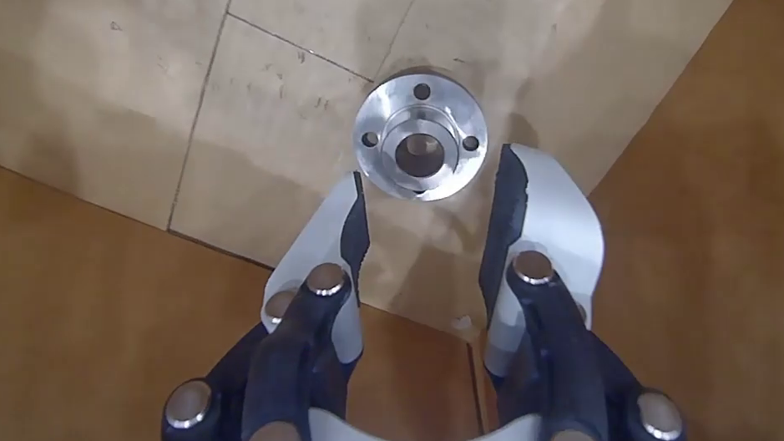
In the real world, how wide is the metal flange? 53mm
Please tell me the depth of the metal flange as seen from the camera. 161mm
